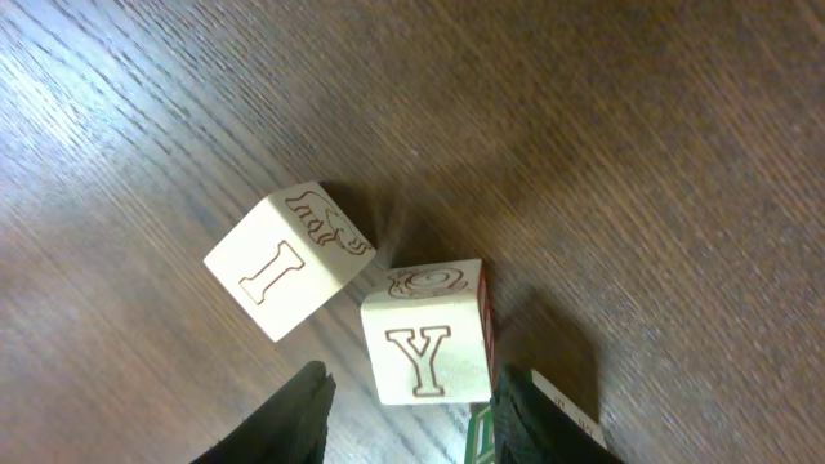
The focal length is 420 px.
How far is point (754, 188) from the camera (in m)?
0.110
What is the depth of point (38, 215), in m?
0.161
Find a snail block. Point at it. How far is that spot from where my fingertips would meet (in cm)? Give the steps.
Where the fingertips would meet: pixel (407, 384), depth ≈ 9.5 cm
Snail block: pixel (290, 255), depth ≈ 10.8 cm
Ahead = object depth − fingertip depth = 10.8 − 9.5 = 1.3 cm
Right of the fingertips ≈ -3.0 cm
Down from the fingertips ≈ -2.8 cm
Distance = √(ahead² + right² + down²) = √(1.3² + (-3.0)² + (-2.8)²) = 4.3 cm
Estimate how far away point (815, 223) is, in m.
0.109
